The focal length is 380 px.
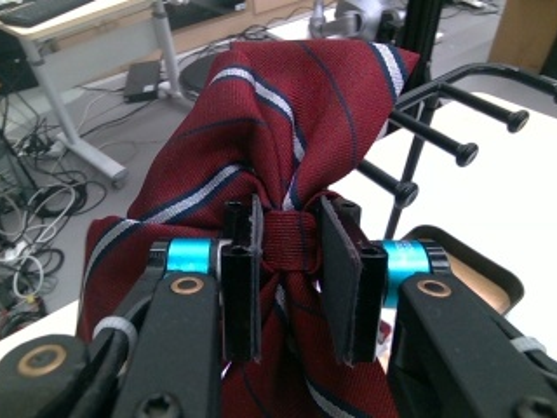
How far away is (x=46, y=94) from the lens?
1425mm

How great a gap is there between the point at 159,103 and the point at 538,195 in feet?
6.155

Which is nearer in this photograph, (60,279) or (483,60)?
(60,279)

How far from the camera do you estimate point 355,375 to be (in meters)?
0.082

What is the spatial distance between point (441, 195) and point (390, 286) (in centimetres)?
39.3

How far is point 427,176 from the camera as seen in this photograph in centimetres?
45.8

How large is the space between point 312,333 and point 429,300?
0.095 ft

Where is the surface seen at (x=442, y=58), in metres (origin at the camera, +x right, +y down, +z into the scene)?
(0.919, -0.847, 2.175)

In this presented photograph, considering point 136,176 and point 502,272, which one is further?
point 136,176

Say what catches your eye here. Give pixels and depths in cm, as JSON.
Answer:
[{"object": "dark red striped necktie", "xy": [293, 114], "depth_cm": 9.6}]

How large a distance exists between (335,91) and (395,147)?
1.520 feet

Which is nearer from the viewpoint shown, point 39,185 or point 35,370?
point 35,370

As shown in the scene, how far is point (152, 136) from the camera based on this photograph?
1737 millimetres

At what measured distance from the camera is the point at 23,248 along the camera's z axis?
122.4cm

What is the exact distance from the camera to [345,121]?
9.2 centimetres

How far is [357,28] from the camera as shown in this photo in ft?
7.171

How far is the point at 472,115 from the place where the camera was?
0.558m

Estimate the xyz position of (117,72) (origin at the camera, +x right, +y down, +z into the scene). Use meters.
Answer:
(-0.993, -0.843, 2.243)
